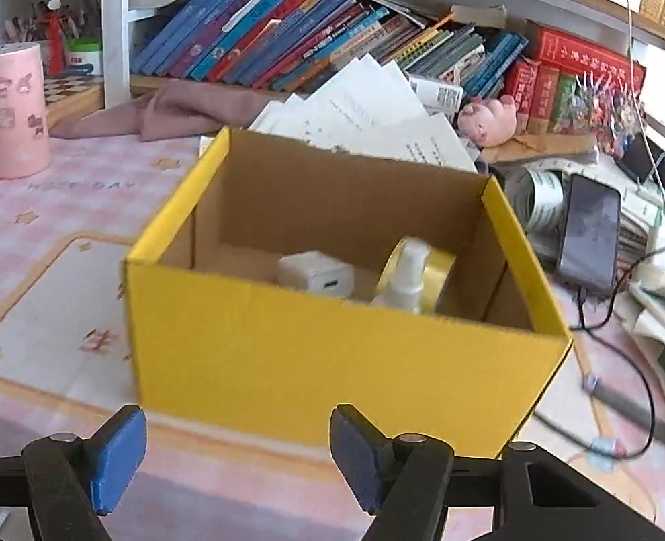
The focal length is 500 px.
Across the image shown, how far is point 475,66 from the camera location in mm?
751

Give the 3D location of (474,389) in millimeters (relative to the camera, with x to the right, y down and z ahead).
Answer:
(80, 64, 265)

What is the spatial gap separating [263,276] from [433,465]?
14.44 inches

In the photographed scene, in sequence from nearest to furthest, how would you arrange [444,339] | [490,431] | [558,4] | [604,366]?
[444,339]
[490,431]
[604,366]
[558,4]

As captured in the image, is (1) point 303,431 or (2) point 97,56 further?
(2) point 97,56

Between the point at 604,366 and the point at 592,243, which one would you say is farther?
the point at 592,243

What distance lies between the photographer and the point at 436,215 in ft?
1.44

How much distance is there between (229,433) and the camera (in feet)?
0.98

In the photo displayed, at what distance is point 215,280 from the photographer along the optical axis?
237 mm

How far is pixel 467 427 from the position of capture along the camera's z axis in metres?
0.28

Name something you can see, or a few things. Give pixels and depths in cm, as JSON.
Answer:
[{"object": "white charger", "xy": [316, 273], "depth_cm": 38.8}, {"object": "phone", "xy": [588, 232], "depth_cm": 54.5}, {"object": "white spray bottle", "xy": [407, 279], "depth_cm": 29.1}]

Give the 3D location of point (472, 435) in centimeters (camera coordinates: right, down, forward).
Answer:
(8.9, 9.8, 28.8)

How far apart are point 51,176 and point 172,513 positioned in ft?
1.50

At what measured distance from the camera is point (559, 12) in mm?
796

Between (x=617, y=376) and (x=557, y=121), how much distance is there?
1.810 feet

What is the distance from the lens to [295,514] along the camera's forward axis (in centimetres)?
26.4

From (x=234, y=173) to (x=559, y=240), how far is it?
1.240 ft

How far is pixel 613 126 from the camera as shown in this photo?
2.294ft
